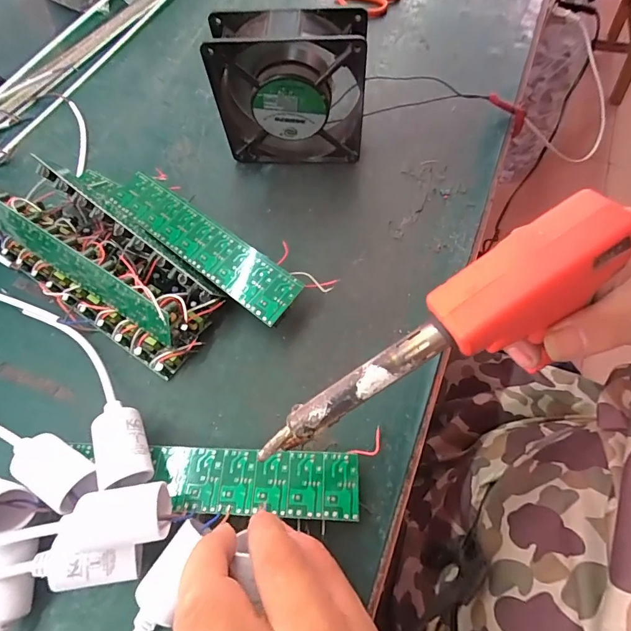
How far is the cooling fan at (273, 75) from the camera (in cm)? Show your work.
Edges: (200, 55), (367, 55)
Physical size ≈ 14.2 cm
Size in the image = 367 - 200 = 167 px
Focal length ≈ 410 px
Depth = focal length · physical size / size in the image = 410 · 14.2 / 167 = 34.9 cm
